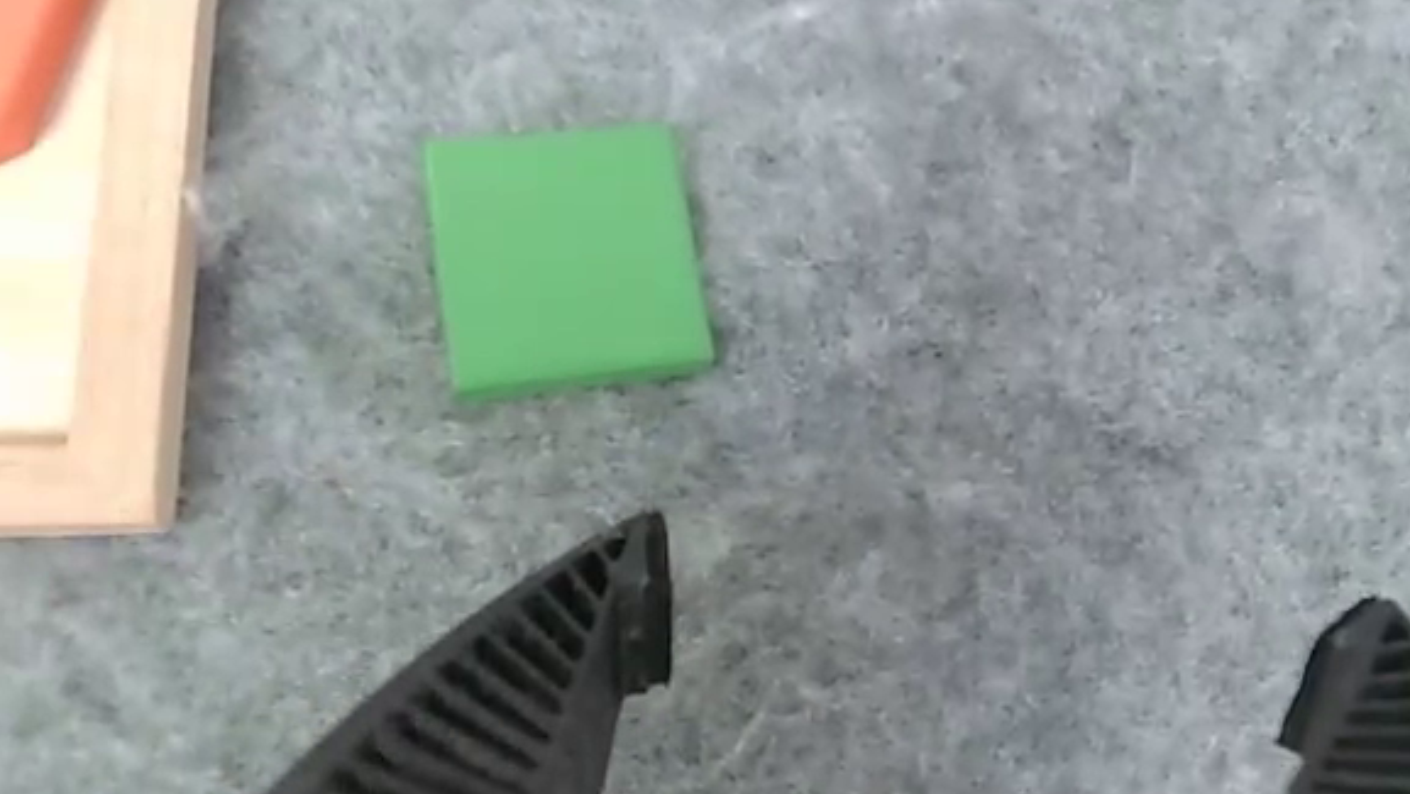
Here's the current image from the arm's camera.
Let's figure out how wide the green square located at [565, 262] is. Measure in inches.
The green square located at [565, 262] measures 1.4 inches across.
